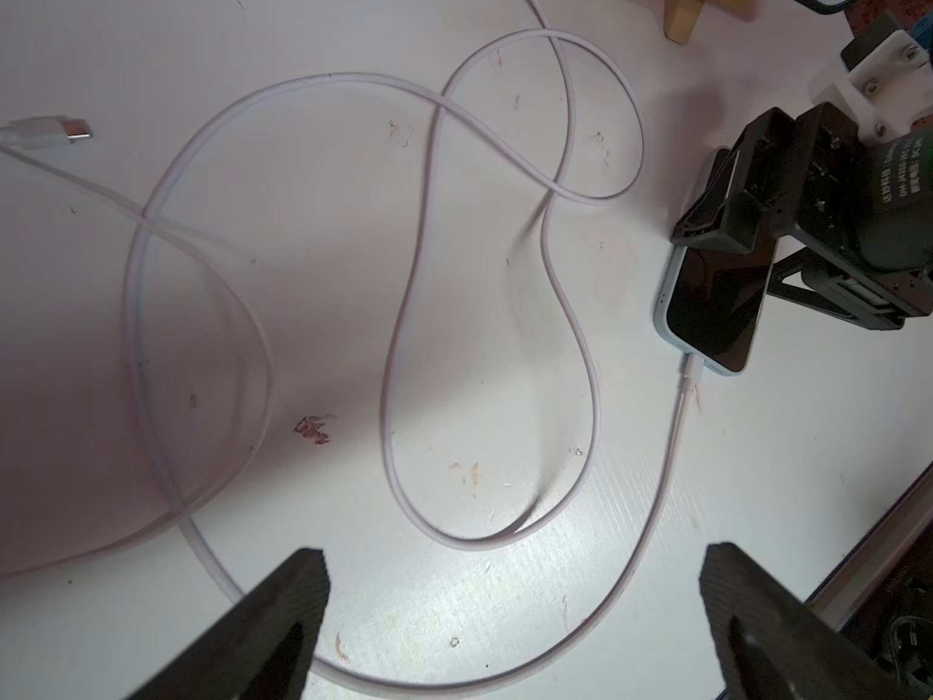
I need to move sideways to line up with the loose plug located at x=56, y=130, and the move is 0.197 meters to the left.
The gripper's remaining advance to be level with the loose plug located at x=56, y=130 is 0.130 meters.
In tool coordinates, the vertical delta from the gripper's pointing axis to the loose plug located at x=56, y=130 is 0.082 meters up.
